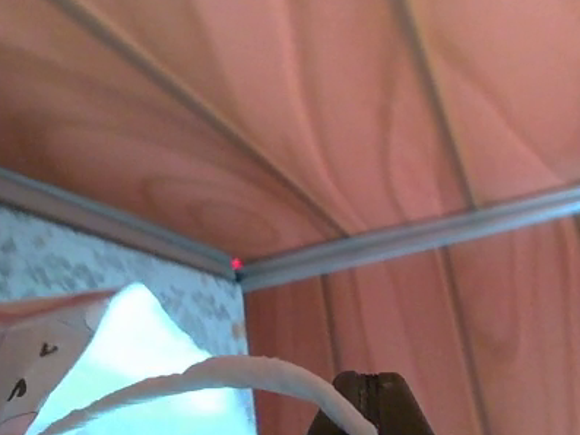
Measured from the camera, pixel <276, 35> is 436 millimetres away.
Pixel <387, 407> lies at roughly 76 millimetres from the camera.
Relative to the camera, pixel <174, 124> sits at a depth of 545 millimetres.
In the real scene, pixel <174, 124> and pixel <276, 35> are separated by 155 millimetres, point to point.
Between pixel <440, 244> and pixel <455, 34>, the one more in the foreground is pixel <455, 34>.
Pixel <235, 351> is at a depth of 867 millimetres.
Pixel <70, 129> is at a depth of 524 millimetres.
